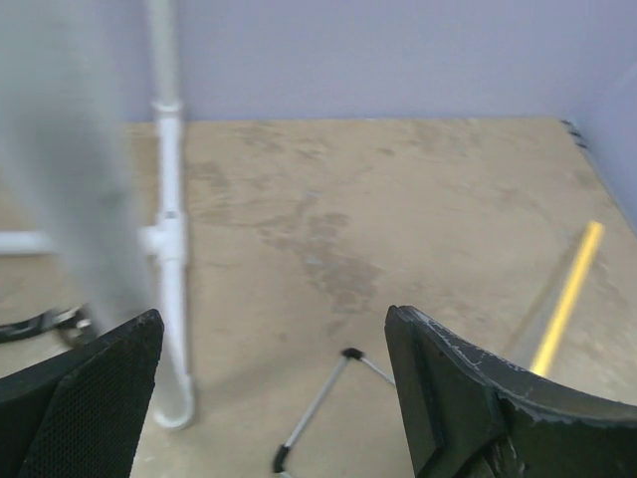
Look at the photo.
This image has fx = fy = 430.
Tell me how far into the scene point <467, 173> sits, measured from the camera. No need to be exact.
27 inches
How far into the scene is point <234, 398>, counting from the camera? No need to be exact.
17 inches
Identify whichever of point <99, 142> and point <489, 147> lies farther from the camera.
point <489, 147>
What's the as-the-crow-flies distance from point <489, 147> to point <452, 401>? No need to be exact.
29 inches
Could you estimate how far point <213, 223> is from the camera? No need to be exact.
21 inches
